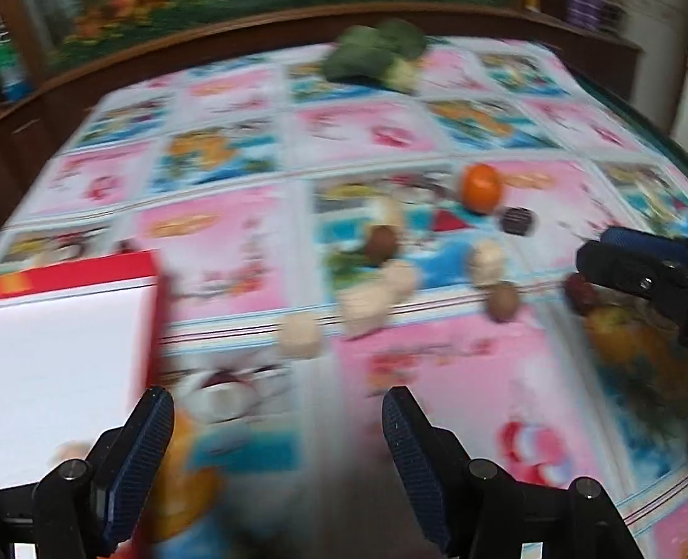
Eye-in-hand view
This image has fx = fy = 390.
Give me the depth of the box at pixel x=17, y=368.
In camera coordinates, the box at pixel x=17, y=368 has a depth of 17.9 cm.
Say which is nearer to the lens: pixel x=524, y=553 or pixel x=31, y=322.
Comparing how far pixel x=524, y=553 and pixel x=31, y=322 are from the camera, the nearer is pixel x=524, y=553.
Which is the more distant of pixel x=279, y=289 and pixel x=197, y=194?
Looking at pixel x=279, y=289 and pixel x=197, y=194, the one further back is pixel x=197, y=194.
Give me the depth of pixel x=23, y=380.
Looking through the camera, pixel x=23, y=380 is about 17.3 cm away.
Tell me the distance from the viewpoint to pixel x=175, y=465.
The scene depth at pixel x=175, y=465 is 15.7 cm.
How far from the camera would you say pixel x=401, y=505 is?
The photo places pixel x=401, y=505 at a depth of 14.6 cm.
